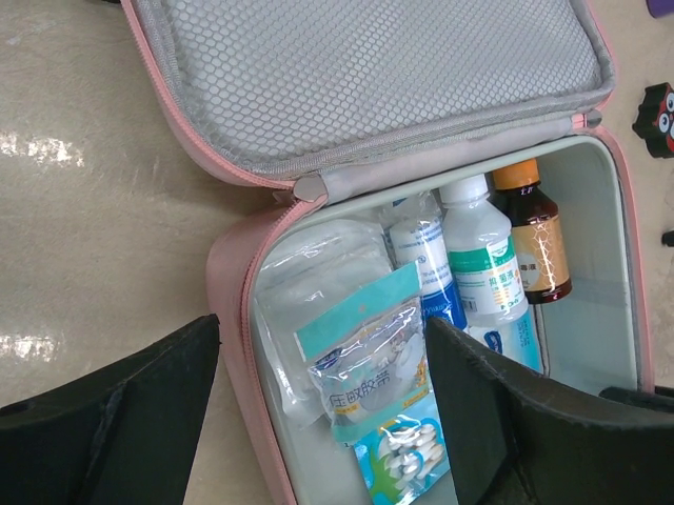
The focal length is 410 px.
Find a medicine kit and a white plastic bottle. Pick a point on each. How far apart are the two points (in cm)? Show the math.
Medicine kit: pixel (352, 107), depth ≈ 17.2 cm
White plastic bottle: pixel (478, 241), depth ≈ 25.0 cm
Offset in the image plane ≈ 9.5 cm
Depth offset = 25.0 - 17.2 = 7.8 cm
Total distance = √(offset in the image plane² + depth offset²) = √(9.5² + 7.8²) = 12.3 cm
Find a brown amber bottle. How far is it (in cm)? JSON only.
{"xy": [532, 213], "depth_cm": 27.2}
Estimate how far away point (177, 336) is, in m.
0.120
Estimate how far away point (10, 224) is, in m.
0.180
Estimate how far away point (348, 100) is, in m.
0.172
